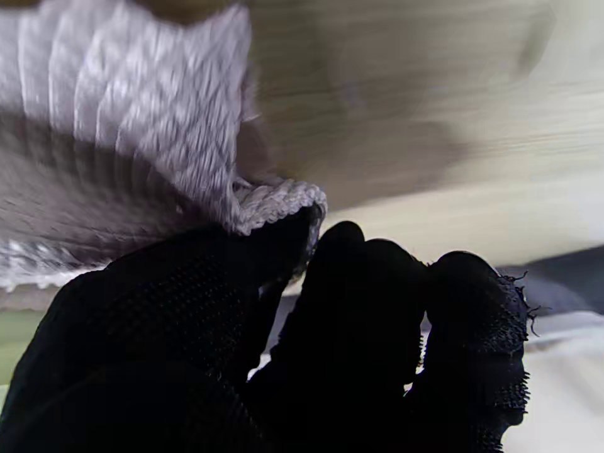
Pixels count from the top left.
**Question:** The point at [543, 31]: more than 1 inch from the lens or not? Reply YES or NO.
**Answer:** YES

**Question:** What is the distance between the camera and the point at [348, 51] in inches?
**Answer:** 2.3

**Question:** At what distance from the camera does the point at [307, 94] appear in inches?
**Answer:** 2.7

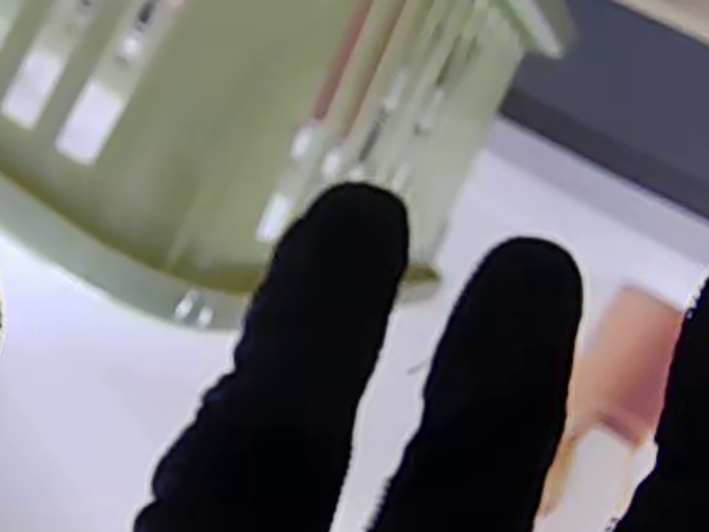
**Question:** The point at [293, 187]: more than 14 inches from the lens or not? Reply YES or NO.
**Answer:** NO

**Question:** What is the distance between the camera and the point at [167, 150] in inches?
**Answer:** 9.2

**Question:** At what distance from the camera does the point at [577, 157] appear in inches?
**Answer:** 24.2

